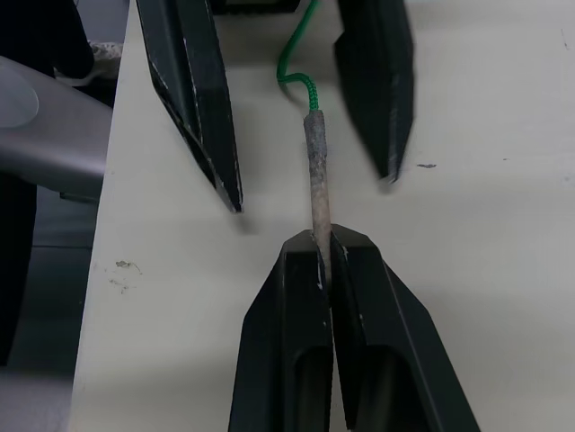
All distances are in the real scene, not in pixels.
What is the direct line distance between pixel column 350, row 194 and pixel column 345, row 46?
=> roughly 0.050 metres
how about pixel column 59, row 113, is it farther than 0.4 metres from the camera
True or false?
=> false
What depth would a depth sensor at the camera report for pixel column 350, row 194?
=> roughly 0.108 metres
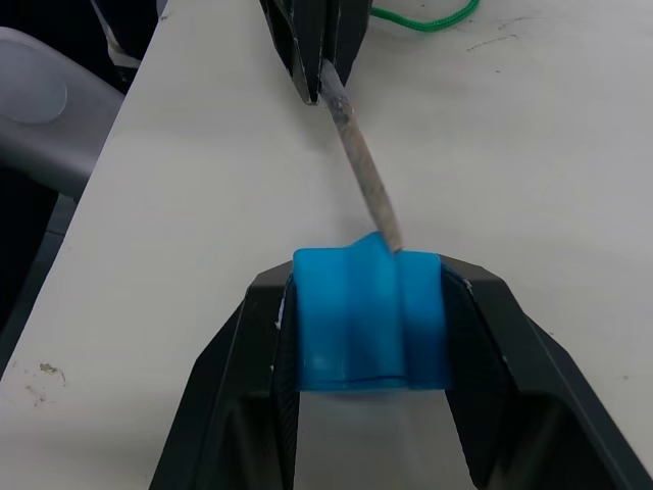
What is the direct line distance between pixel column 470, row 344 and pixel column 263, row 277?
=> roughly 0.042 metres
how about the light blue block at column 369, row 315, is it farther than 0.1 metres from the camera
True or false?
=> false
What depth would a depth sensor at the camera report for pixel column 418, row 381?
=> roughly 0.075 metres
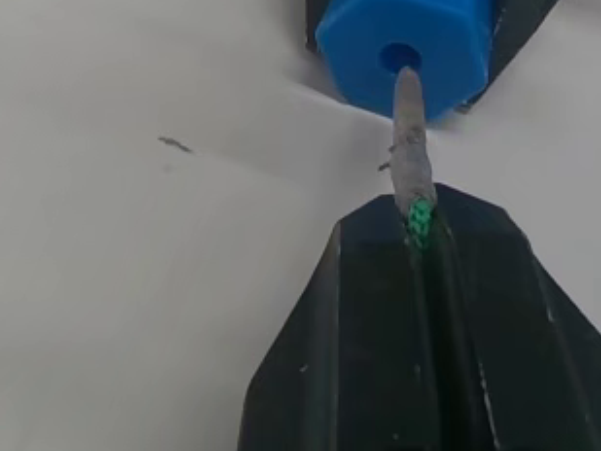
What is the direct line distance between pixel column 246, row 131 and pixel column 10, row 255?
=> roughly 0.045 metres
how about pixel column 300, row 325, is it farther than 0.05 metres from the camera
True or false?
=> true
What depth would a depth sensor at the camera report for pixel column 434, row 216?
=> roughly 0.081 metres
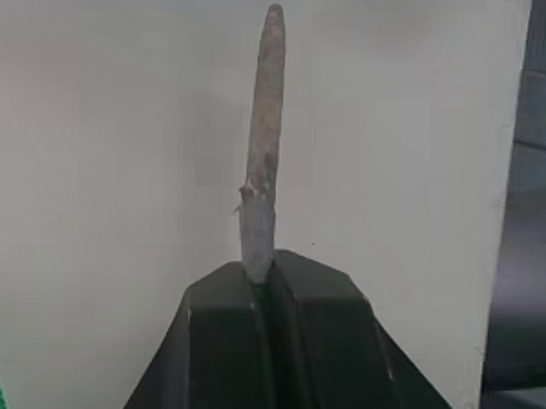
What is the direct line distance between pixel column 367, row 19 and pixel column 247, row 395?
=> roughly 0.125 metres
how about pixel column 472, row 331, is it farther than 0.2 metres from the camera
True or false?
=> false
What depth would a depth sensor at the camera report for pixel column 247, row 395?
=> roughly 0.066 metres
